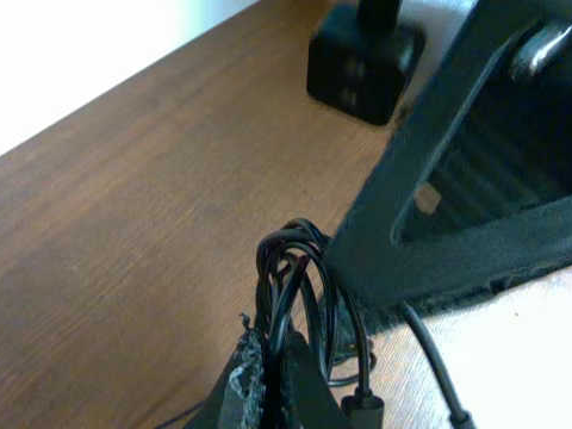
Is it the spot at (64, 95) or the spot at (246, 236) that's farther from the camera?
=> The spot at (64, 95)
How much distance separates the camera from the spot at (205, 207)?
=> 44.6 centimeters
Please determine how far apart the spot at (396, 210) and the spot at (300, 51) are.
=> 65.4 centimeters
